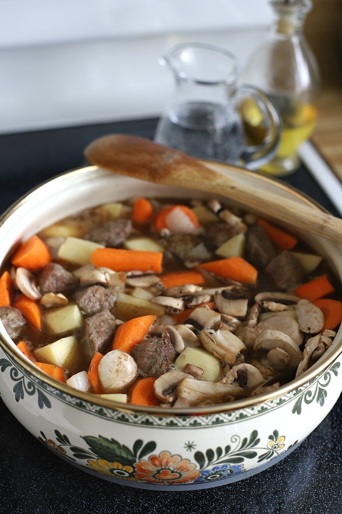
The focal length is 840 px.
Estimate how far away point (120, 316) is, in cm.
60.6
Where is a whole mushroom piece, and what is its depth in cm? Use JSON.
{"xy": [280, 344], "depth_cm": 56.9}
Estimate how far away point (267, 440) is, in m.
0.52
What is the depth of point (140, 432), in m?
0.50
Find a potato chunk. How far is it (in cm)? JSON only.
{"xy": [135, 307], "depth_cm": 61.2}
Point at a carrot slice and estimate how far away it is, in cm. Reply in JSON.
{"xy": [127, 260], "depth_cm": 65.2}
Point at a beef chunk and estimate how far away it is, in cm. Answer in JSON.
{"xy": [97, 332], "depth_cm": 57.9}
